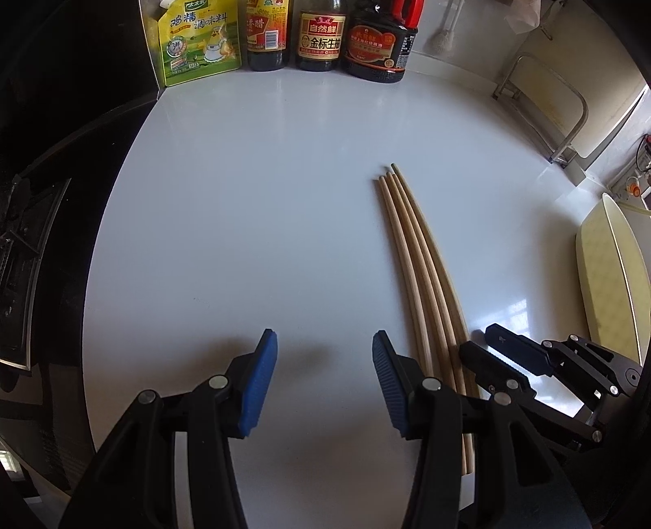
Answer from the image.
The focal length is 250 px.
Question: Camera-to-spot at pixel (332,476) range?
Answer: 4.3 inches.

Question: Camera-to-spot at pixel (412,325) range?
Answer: 5.9 inches.

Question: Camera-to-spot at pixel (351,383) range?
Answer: 5.2 inches.

